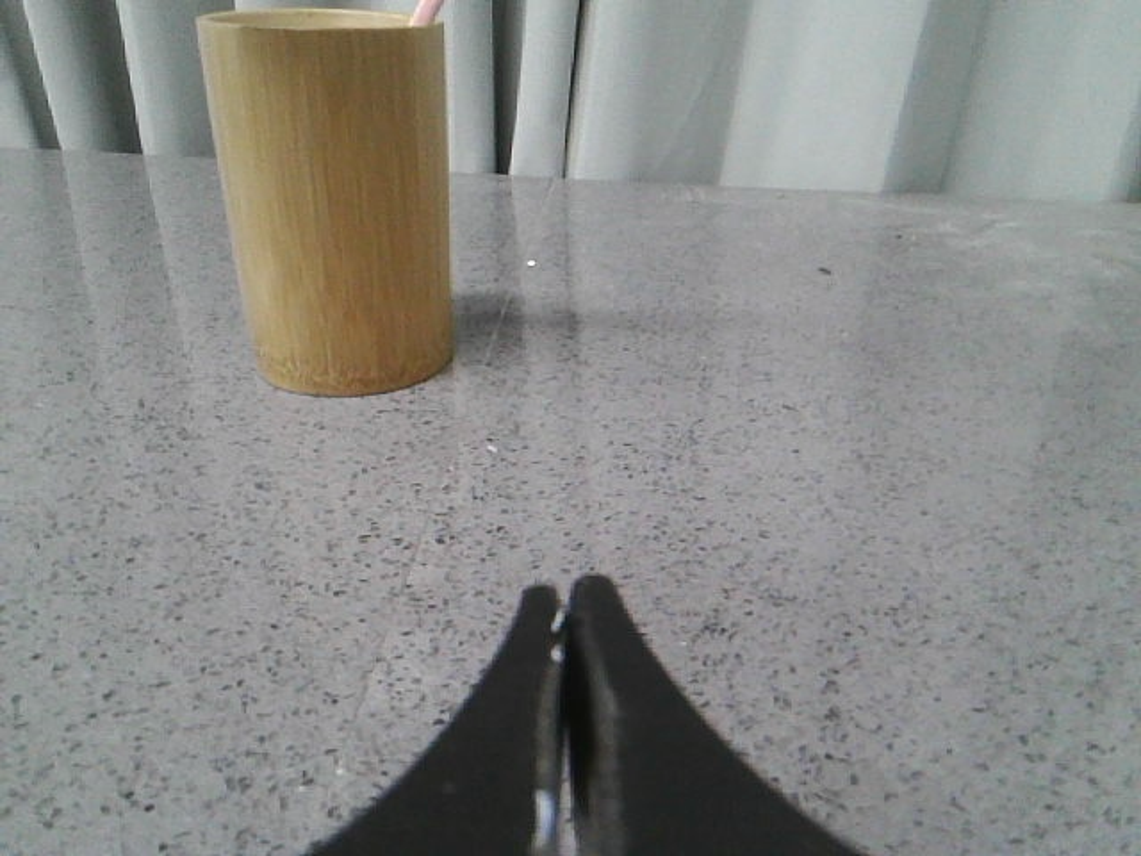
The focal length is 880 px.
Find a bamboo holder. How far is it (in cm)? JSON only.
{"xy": [327, 98], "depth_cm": 28.0}
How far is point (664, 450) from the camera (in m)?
0.305
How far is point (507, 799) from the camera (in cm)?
6.7
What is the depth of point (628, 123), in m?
0.651
